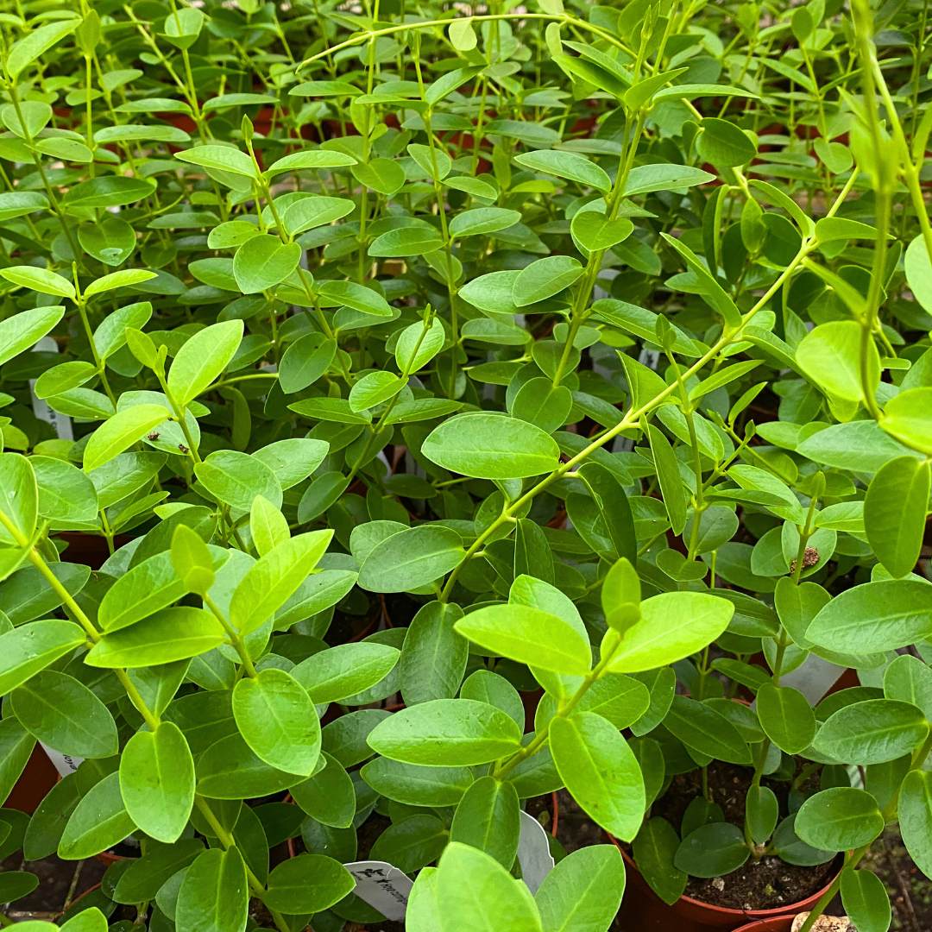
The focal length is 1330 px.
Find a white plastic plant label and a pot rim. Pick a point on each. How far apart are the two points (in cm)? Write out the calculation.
White plastic plant label: at (40, 404), depth ~ 62.2 cm
Pot rim: at (740, 912), depth ~ 56.8 cm
Offset across the image ~ 38.6 cm
Depth offset = 62.2 - 56.8 = 5.4 cm
Total distance = sqrt(offset across the image**2 + depth offset**2) = sqrt(38.6**2 + 5.4**2) = 39.0 cm
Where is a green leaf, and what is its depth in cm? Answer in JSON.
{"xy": [446, 734], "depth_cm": 42.3}
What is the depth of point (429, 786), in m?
0.459
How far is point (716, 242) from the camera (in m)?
0.592
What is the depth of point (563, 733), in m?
0.404
